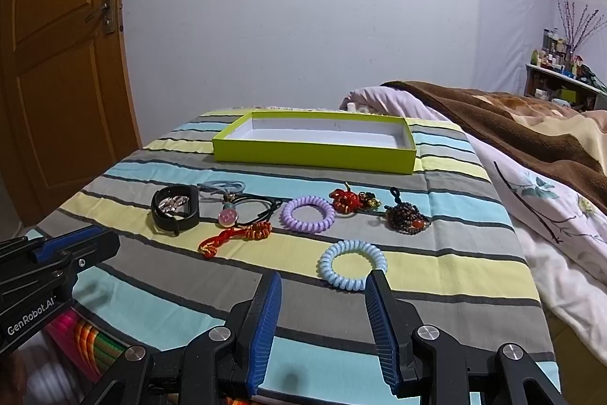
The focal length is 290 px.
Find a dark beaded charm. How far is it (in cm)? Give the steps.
Location: (405, 218)
Edges: (391, 227), (413, 204)
Size in the image = √((413 - 391)² + (227 - 204)²) = 32 px
Actual size ≈ 3.1 cm
Distance from the camera = focal length · actual size / size in the image = 290 · 3.1 / 32 = 28.1 cm
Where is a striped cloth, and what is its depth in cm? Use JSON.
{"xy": [465, 275], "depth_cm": 21.3}
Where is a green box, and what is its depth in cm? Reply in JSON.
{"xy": [314, 144], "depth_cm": 35.6}
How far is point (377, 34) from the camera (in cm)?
136.4
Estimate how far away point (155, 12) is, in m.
0.987
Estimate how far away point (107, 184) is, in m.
0.349
